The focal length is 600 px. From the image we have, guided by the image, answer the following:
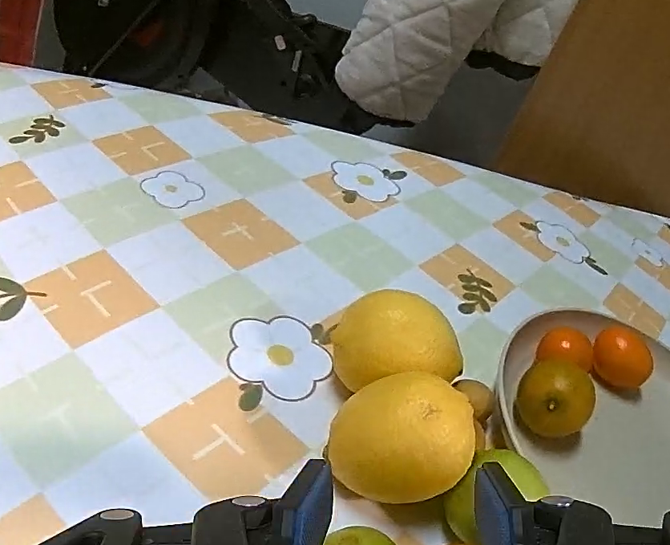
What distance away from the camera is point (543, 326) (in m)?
0.355

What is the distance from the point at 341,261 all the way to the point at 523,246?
170 mm

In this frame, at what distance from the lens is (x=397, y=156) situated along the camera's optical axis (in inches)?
20.50

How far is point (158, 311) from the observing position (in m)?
0.303

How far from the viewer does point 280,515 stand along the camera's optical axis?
4.26 inches

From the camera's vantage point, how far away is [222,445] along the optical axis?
0.255m

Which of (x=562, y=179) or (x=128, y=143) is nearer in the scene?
(x=128, y=143)

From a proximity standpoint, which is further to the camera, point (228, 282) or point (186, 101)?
point (186, 101)

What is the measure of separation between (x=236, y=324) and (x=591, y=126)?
0.544 m

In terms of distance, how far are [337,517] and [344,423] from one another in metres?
0.044

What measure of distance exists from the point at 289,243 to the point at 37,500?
0.221m

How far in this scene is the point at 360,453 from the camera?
23.0cm

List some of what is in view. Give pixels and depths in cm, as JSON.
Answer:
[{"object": "beige plate", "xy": [655, 465], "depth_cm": 31.4}, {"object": "worktop", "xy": [14, 239], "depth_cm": 30.7}]

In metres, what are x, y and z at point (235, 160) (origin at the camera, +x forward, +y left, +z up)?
(0.434, 0.074, 0.082)

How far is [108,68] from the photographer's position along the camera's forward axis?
1249 mm

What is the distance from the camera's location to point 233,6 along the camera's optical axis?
1116 millimetres

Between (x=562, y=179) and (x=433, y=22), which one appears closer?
(x=562, y=179)

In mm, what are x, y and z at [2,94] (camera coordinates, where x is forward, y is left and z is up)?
(415, 269, 147)
